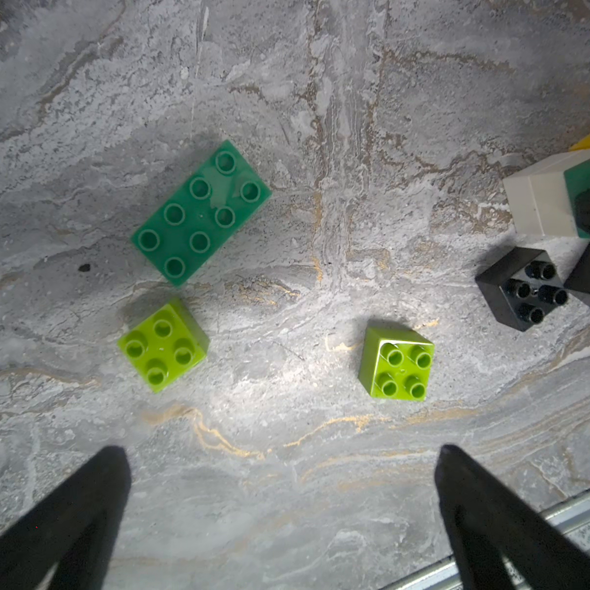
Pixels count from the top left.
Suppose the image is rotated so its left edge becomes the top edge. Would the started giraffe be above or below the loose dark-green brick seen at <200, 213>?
below
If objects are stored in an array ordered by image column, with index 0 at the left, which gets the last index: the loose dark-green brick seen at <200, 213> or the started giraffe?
the started giraffe
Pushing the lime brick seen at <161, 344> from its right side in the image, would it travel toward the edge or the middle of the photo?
the edge
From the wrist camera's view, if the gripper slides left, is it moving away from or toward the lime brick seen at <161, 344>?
toward
